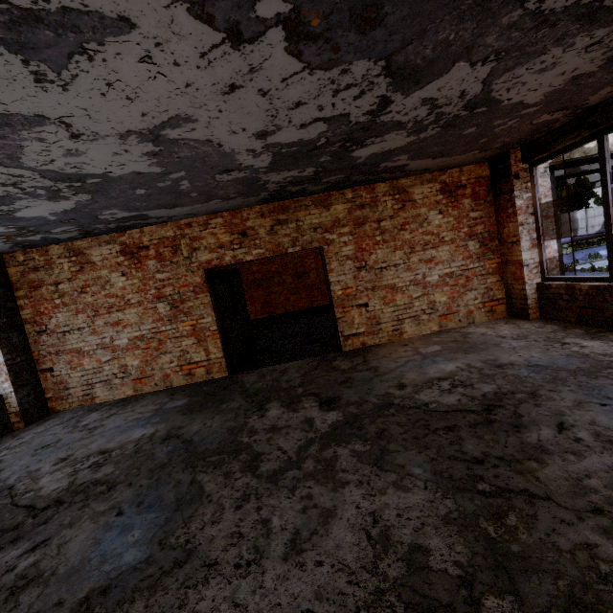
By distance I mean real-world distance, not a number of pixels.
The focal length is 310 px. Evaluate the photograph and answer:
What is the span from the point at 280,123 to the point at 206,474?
3.51 m

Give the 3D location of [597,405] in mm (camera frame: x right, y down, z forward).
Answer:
(2719, 927, 2867)

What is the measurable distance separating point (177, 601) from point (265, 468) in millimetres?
1185

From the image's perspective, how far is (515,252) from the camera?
5.93 meters

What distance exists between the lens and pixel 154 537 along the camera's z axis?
233 cm

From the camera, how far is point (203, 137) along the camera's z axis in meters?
2.95

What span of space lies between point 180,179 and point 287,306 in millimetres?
11485

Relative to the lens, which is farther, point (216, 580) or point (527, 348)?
point (527, 348)

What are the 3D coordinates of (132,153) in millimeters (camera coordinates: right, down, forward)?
(-1696, -1490, 2990)

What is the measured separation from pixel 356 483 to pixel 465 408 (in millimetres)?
1550

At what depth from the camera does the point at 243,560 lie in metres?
1.99

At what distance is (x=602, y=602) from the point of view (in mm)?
1406

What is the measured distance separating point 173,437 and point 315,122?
4.08m

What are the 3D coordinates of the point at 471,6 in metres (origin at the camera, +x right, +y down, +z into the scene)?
(1.06, -1.93, 1.97)

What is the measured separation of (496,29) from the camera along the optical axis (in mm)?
2236

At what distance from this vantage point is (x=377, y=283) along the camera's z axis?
20.6 ft

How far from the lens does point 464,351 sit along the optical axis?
4.94m

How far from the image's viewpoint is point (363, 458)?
2779 millimetres

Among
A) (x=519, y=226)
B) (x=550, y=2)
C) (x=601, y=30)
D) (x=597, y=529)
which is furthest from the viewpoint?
(x=519, y=226)

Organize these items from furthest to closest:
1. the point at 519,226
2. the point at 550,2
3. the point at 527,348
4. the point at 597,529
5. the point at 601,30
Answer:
the point at 519,226
the point at 527,348
the point at 601,30
the point at 550,2
the point at 597,529

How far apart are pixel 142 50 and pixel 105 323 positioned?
5.50 m

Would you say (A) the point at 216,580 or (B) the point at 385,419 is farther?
(B) the point at 385,419

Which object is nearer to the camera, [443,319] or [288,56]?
[288,56]
